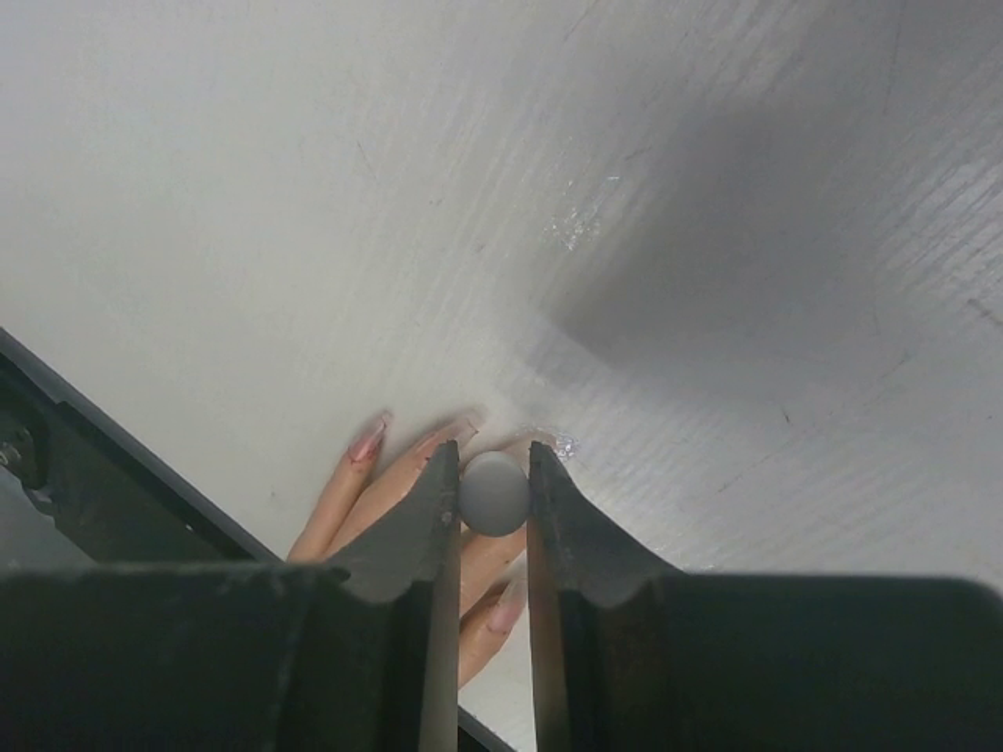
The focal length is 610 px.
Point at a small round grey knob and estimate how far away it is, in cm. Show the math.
Location: (492, 486)
Opposite edges: (494, 451), (494, 536)
Size in the image = 536 − 451 = 85 px
Physical size ≈ 1.8 cm
Distance from the camera = focal length × physical size ÷ size in the image = 610 × 1.8 ÷ 85 = 12.9 cm
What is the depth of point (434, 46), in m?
0.136
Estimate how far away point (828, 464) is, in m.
0.144
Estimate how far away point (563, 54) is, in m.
0.124
